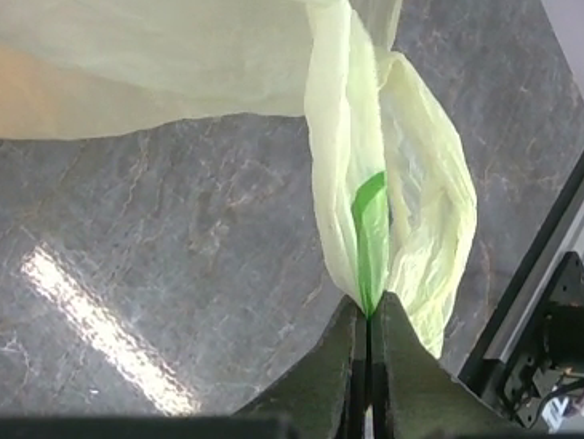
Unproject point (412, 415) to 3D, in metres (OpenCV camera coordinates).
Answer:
(0.015, 0.025, 0.077)

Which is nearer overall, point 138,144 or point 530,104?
point 138,144

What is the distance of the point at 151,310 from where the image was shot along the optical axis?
374 millimetres

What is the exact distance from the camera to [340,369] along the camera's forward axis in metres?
0.097

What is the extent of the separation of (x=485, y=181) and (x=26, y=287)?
0.407 m

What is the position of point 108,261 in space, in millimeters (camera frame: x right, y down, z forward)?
(-100, 23, 361)

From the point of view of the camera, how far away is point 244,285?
0.412 m

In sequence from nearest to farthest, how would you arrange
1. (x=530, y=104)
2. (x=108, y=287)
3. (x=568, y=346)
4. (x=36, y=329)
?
1. (x=36, y=329)
2. (x=108, y=287)
3. (x=568, y=346)
4. (x=530, y=104)

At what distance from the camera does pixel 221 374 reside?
0.397m

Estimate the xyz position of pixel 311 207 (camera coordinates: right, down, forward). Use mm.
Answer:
(15, -8, 449)

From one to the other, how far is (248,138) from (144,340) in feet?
0.472

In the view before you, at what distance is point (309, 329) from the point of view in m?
0.440

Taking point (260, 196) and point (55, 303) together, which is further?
point (260, 196)

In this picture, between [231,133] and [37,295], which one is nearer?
[37,295]

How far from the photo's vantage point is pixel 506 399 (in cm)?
56.7

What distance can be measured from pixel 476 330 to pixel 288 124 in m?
0.264

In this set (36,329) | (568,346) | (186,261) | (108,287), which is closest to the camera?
(36,329)

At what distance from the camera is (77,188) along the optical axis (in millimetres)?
354

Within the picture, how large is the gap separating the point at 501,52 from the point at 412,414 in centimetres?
60.3

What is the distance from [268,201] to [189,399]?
135 millimetres

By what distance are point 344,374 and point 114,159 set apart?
0.298 meters

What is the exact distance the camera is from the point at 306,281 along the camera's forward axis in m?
0.443

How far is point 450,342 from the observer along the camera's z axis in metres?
0.533
